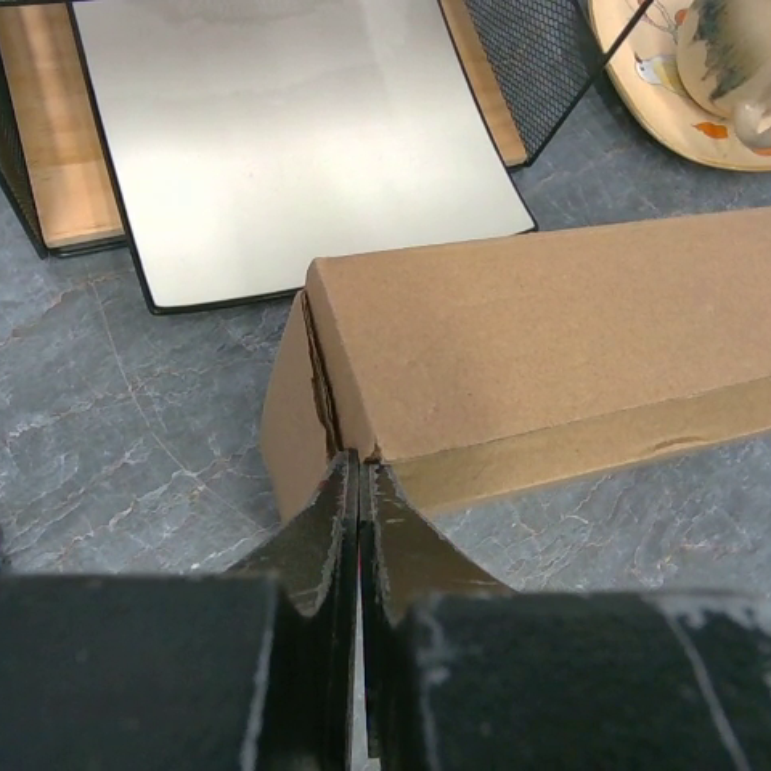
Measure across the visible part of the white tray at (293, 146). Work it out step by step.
Physical span ≈ 21.1 cm
Opposite edges: (113, 166), (463, 75)
Span in the image = √((463 - 113)² + (166 - 75)²) = 362 px
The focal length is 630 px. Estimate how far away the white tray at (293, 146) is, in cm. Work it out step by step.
Distance = focal length · physical span / span in the image = 630 · 21.1 / 362 = 36.7 cm
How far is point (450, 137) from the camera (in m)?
0.367
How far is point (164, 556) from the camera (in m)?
0.304
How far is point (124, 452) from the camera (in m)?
0.312
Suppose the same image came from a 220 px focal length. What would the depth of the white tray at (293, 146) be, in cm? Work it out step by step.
Distance = focal length · physical span / span in the image = 220 · 21.1 / 362 = 12.8 cm
